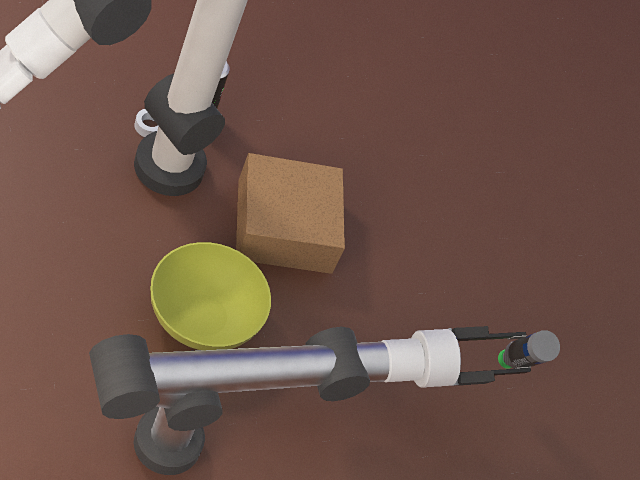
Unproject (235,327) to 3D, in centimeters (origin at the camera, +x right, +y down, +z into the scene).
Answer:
(-13.1, 13.6, 194.9)

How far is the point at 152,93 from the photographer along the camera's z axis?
196.2cm

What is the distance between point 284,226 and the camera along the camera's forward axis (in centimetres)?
200.0

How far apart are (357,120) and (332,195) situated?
264 millimetres

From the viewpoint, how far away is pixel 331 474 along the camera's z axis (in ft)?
6.101

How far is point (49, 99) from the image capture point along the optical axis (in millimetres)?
2116

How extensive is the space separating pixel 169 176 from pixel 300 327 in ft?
1.075

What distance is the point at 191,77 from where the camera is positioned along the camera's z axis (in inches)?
73.94

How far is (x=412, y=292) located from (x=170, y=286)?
1.350 ft

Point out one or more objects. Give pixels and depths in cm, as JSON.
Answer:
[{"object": "bowl", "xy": [210, 296], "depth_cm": 197.4}]

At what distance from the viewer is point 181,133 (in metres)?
1.935

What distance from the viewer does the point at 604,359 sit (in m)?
2.121

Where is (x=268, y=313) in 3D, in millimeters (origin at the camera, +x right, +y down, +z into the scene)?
(-78, 111, 1908)

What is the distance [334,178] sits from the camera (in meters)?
2.085

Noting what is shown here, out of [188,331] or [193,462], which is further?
[188,331]

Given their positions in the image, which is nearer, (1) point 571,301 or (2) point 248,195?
(2) point 248,195

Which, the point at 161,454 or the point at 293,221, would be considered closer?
the point at 161,454

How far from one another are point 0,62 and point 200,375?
18.66 inches
